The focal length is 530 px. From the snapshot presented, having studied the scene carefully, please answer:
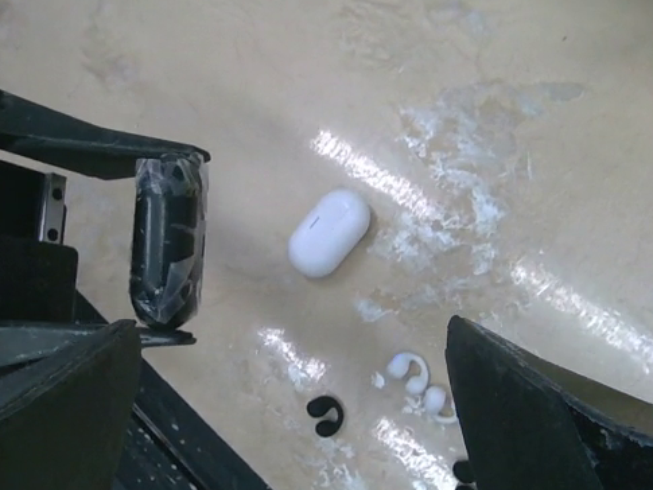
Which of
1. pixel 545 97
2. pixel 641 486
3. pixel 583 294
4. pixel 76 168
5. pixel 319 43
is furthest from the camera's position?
pixel 319 43

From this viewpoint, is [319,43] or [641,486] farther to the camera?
[319,43]

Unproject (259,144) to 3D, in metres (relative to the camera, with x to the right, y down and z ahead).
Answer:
(-0.053, -0.078, 0.413)

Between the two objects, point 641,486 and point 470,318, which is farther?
point 470,318

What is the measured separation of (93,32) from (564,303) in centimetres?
46.4

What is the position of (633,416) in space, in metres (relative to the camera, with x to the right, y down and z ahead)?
(0.045, 0.025, 0.080)

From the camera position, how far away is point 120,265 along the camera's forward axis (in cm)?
43.4

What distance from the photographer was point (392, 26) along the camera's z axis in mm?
396

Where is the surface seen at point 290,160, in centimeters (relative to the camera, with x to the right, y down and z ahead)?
(-2.8, -6.3, 40.2)

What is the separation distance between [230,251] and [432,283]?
0.153 m

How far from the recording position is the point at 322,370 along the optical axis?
0.364 metres

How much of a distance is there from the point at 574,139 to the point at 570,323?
0.115m

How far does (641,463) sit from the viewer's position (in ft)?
0.215

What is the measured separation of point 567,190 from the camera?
33.8 cm

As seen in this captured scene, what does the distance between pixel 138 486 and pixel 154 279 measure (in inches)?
10.93

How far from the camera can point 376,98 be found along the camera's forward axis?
1.276 ft

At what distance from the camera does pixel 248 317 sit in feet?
1.276

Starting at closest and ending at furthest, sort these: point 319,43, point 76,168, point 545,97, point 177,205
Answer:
point 177,205 → point 76,168 → point 545,97 → point 319,43

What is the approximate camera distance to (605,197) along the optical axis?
330 millimetres

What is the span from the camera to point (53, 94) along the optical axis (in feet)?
1.623

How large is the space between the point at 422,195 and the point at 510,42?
118 millimetres

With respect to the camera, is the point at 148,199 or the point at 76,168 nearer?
the point at 148,199

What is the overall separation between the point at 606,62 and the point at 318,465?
320 millimetres
